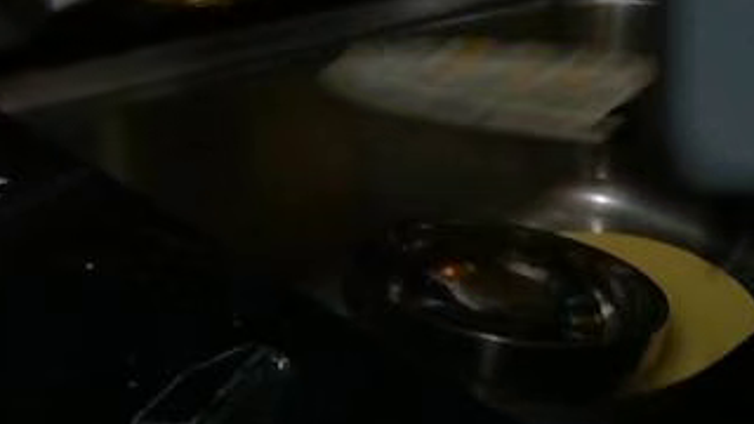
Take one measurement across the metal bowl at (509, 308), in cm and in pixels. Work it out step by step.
Real size ~ 16.5 cm
Edges: (360, 249), (643, 362)
Size in pixels = sqrt((643 - 360)**2 + (362 - 249)**2) = 305 px
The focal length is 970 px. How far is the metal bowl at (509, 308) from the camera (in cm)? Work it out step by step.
Depth = focal length * real size / size in pixels = 970 * 16.5 / 305 = 52.5 cm
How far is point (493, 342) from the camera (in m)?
0.477
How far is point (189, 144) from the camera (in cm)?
53.1
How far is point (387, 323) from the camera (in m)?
0.492
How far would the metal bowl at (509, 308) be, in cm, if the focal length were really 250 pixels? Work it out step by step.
Depth = focal length * real size / size in pixels = 250 * 16.5 / 305 = 13.5 cm
